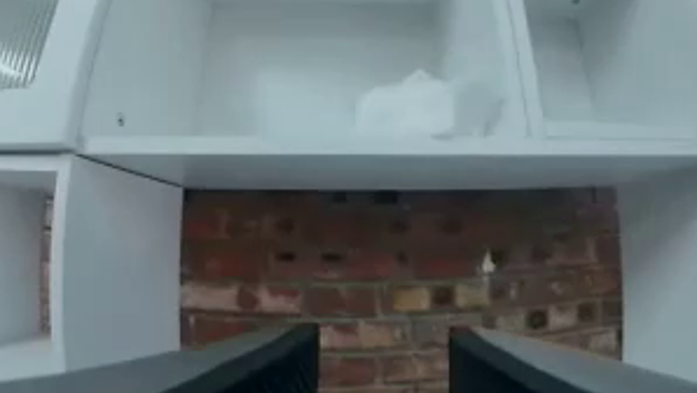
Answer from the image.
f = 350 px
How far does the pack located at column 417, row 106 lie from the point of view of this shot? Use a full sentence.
Along the camera's viewing axis, the pack located at column 417, row 106 is 29.3 centimetres out.
